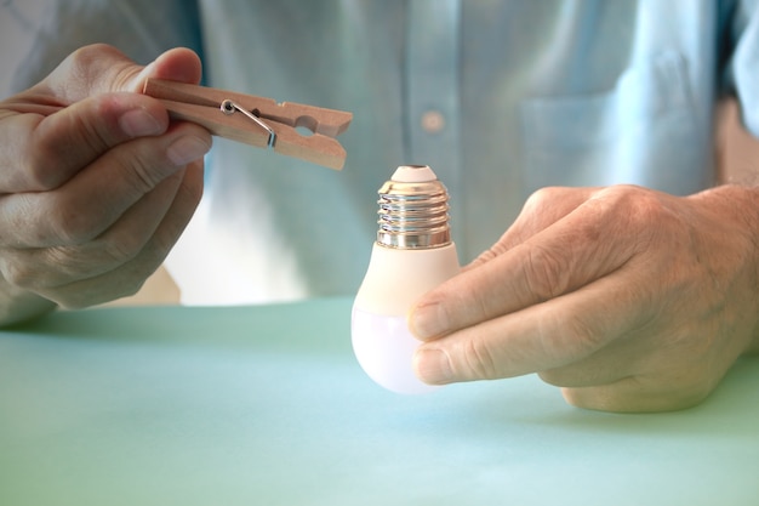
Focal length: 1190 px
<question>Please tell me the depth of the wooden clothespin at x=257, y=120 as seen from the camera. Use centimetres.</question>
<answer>Maybe 41.7 cm.</answer>
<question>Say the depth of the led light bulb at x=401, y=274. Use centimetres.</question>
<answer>42.8 cm.</answer>
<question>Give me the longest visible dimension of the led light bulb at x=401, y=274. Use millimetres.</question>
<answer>Estimated 80 mm.</answer>
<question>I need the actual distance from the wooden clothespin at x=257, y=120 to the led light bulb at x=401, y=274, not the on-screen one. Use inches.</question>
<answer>~3.0 in</answer>
